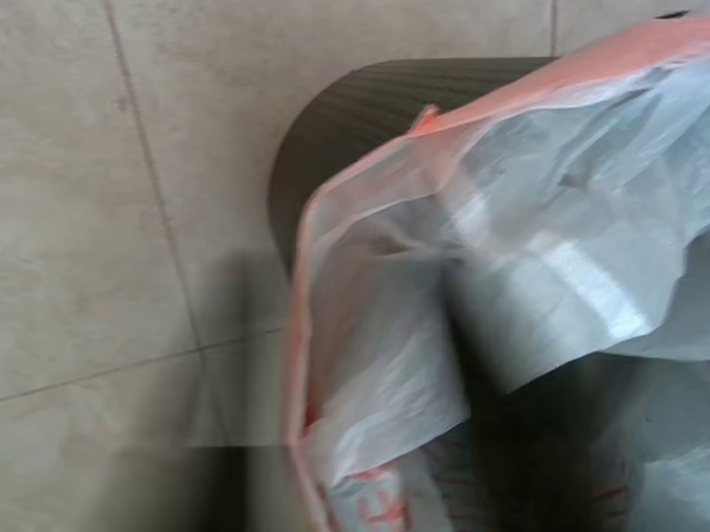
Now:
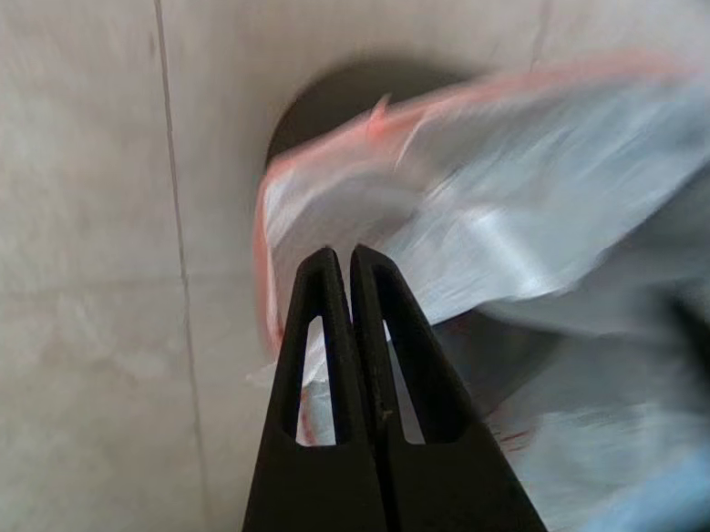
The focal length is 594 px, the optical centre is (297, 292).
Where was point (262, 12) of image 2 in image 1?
[235, 45]
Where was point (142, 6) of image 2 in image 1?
[104, 63]
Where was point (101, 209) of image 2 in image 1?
[98, 286]
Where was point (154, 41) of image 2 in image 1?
[123, 97]
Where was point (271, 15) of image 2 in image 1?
[245, 46]
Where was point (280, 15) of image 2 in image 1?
[255, 44]
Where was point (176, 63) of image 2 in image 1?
[151, 116]
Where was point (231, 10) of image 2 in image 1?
[200, 49]
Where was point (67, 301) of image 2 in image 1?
[79, 389]
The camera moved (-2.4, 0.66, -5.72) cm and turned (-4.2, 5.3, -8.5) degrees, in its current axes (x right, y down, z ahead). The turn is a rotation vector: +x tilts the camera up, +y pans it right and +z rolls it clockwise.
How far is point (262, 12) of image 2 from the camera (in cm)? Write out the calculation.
Match in image 1: (235, 45)
Lens distortion: small
With the camera's turn undone = (235, 45) rotated by (4.2, -5.3, 8.5) degrees = (218, -22)
Parallax in x = 218 - 262 = -44 px
Pixels from centre = 218 - 297 = -79 px
Depth = (focal length · move right - pixels from centre · move ahead) / parallax = (594 · (-2.4) - (-79) · (-5.72)) / (-44) = (-1425.6 - 451.88) / (-44) = -1877.48 / (-44) = 42.7 cm
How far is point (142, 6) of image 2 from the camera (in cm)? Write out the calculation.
Match in image 1: (104, 63)
Lens distortion: small
With the camera's turn undone = (104, 63) rotated by (4.2, -5.3, 8.5) degrees = (76, -30)
Parallax in x = 76 - 142 = -66 px
Pixels from centre = 76 - 297 = -221 px
Depth = (focal length · move right - pixels from centre · move ahead) / parallax = (594 · (-2.4) - (-221) · (-5.72)) / (-66) = (-1425.6 - 1264.12) / (-66) = -2689.72 / (-66) = 40.8 cm
